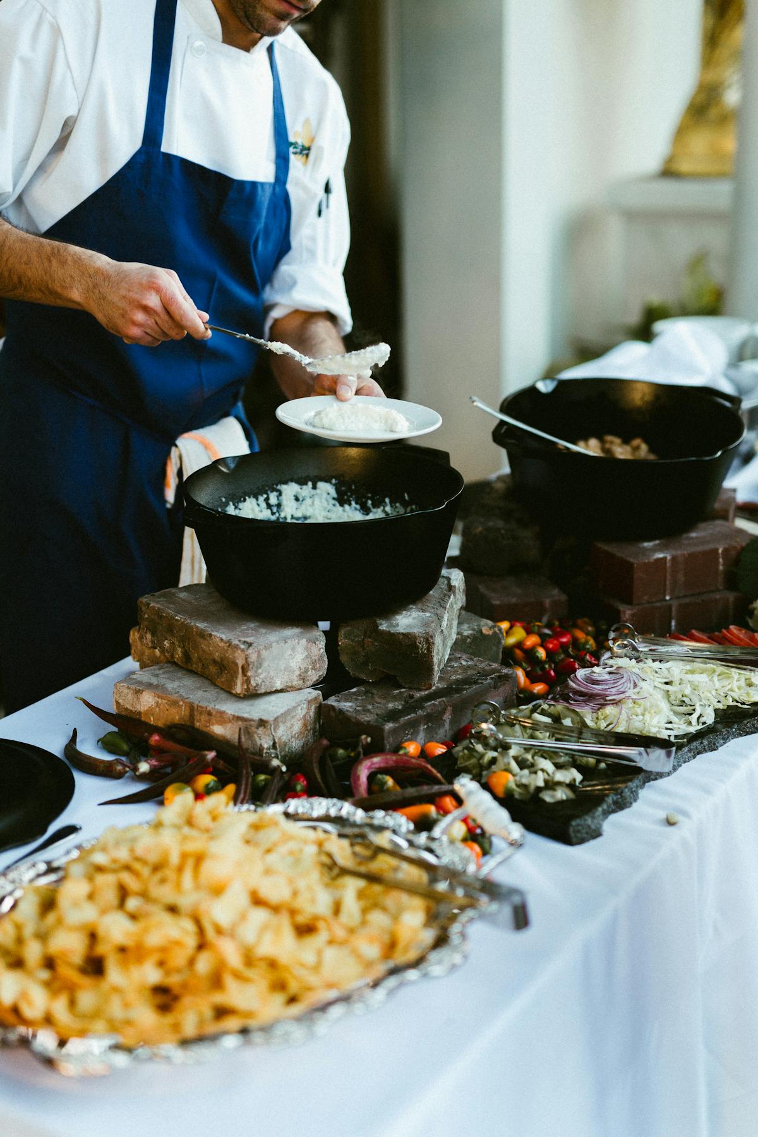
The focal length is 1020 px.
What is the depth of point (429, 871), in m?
0.905
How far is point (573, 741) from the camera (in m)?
1.285
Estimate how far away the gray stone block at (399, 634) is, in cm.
144.8
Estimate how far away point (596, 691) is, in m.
1.447
